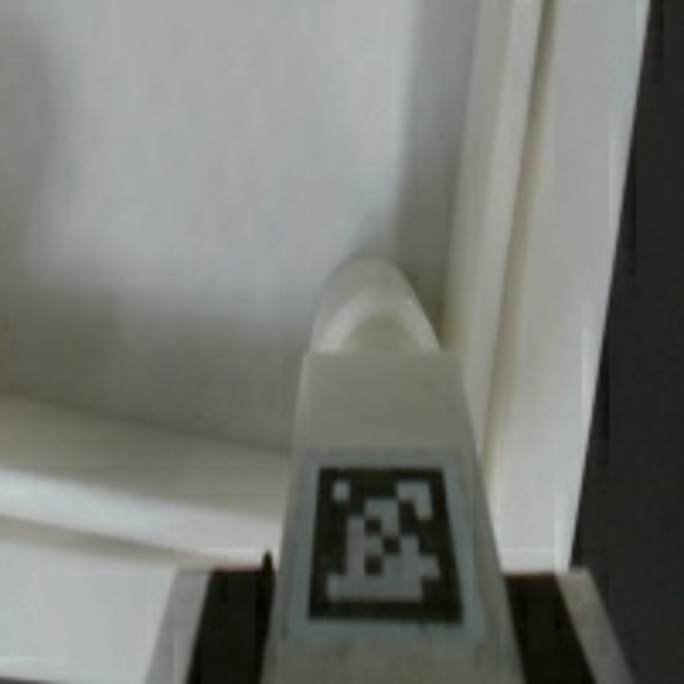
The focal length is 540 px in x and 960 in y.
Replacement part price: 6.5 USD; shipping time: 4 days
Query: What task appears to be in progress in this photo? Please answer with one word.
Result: Grasping
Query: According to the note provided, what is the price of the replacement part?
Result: The replacement part is priced at 6.5 USD.
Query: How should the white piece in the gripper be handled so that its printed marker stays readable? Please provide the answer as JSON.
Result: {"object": "white piece with a printed marker", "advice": "Grip it firmly by its sides and avoid covering or scratching the marker."}
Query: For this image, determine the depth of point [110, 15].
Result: around 5.3 inches
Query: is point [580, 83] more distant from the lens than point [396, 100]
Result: no
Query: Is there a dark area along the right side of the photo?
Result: Yes, there is.
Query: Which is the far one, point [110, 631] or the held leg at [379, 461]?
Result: point [110, 631]
